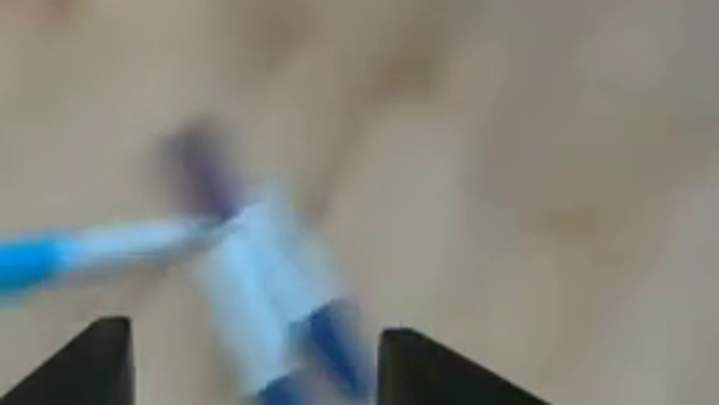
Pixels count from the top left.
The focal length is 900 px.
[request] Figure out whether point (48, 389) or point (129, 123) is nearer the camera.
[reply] point (48, 389)
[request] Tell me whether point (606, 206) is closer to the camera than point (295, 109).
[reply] nope
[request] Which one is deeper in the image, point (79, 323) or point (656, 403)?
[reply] point (656, 403)
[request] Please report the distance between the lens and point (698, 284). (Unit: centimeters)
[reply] 44.7
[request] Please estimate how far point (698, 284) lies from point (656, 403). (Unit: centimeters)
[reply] 6.6
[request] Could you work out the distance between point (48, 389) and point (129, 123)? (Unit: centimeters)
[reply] 24.8
